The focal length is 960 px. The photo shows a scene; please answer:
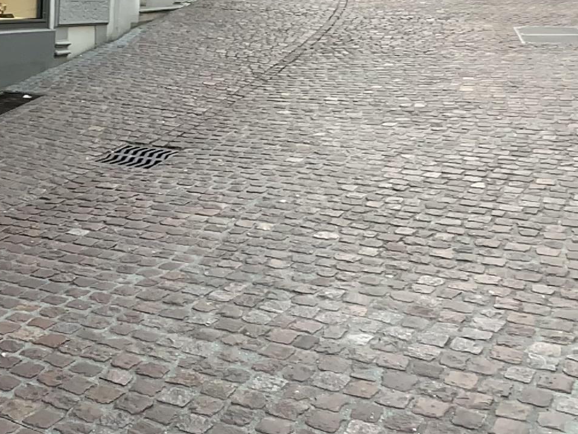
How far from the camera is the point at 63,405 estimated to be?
9.24 ft

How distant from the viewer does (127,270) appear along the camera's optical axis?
3851 mm

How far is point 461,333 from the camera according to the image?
3314mm

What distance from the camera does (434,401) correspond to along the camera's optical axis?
2.86 metres

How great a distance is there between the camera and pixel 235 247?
13.6 feet

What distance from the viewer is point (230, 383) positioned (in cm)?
295

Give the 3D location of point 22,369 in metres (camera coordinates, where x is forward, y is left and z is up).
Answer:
(3.04, 0.84, -0.49)

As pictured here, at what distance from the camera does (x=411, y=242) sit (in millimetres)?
4299

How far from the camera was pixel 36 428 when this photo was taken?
270 cm

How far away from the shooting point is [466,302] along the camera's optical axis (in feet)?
11.8
